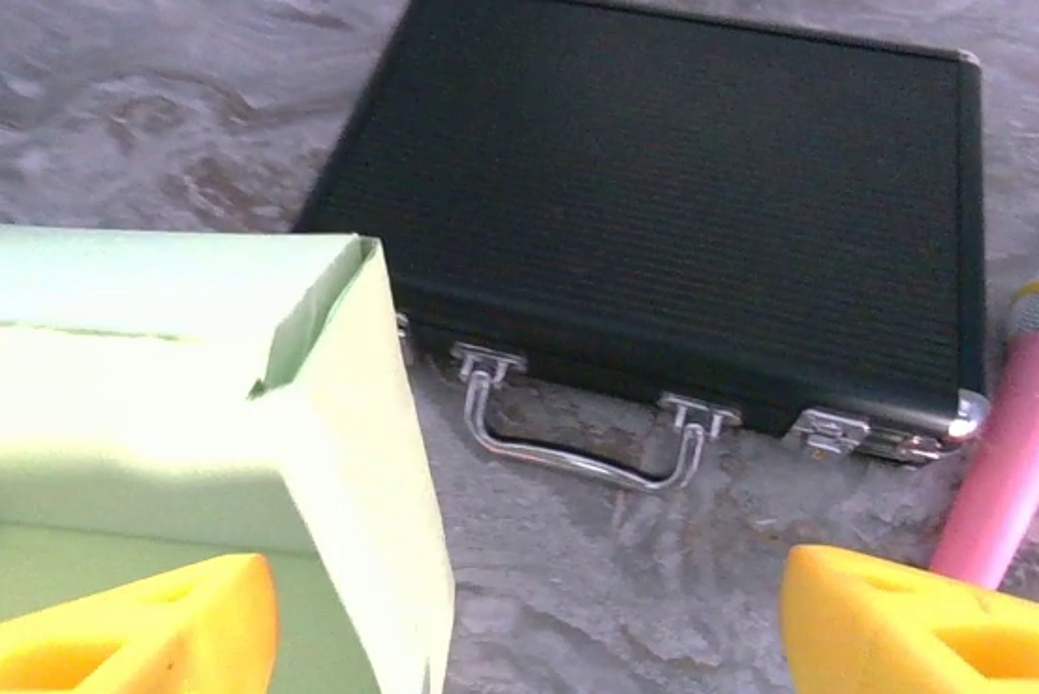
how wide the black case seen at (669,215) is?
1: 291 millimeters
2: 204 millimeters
1
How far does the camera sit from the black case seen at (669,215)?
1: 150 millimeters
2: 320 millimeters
2
